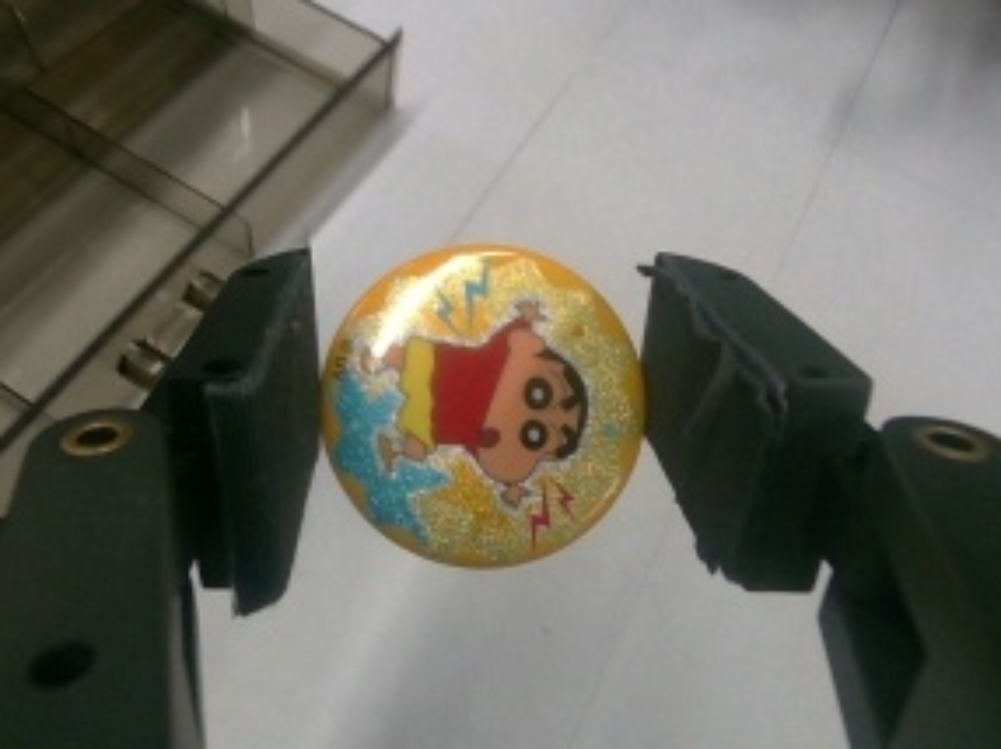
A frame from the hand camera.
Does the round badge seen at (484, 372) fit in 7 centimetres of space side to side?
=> yes
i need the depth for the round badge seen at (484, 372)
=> around 0.093 metres
